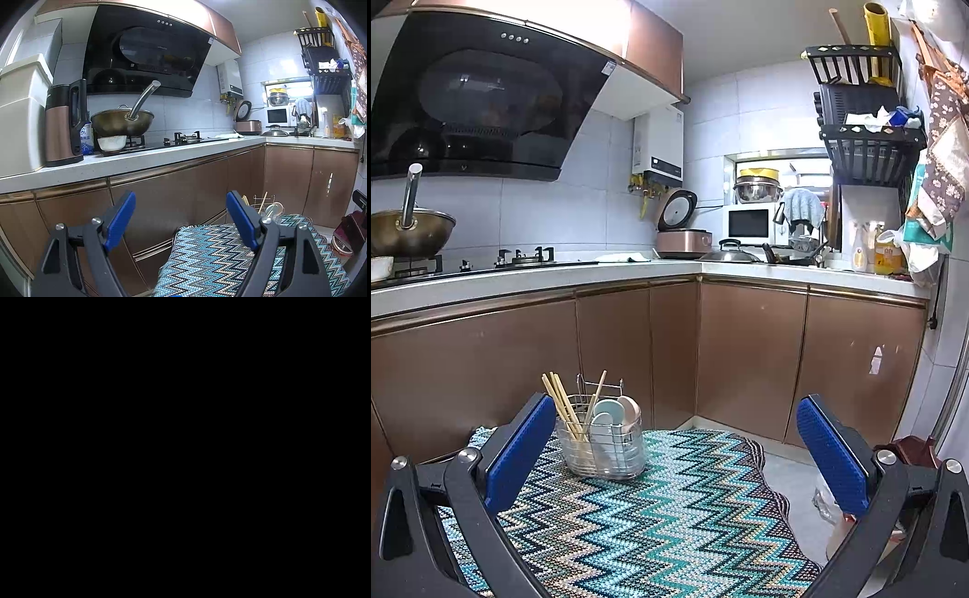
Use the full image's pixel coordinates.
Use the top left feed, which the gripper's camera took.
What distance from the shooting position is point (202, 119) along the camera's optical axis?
1354 millimetres

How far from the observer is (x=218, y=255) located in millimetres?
371

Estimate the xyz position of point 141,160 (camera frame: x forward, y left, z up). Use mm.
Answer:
(421, 122, -19)

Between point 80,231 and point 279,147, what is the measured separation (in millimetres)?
1245

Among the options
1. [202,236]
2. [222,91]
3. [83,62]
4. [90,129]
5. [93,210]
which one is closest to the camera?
[93,210]

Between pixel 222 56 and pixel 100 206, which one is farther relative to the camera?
pixel 222 56

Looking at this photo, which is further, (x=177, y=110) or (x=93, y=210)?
(x=177, y=110)

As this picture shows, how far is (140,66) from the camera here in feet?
2.196

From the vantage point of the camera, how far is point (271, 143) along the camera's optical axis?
100.4 cm

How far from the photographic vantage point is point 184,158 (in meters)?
0.521

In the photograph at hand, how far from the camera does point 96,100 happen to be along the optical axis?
782mm

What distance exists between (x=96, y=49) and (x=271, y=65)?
6.055ft

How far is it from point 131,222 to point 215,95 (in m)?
1.479

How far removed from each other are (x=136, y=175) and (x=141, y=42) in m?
0.714

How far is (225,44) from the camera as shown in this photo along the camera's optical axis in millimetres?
920

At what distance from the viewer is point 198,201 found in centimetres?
59.8

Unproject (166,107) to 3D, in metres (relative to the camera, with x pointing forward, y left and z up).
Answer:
(1.113, 0.123, 0.383)
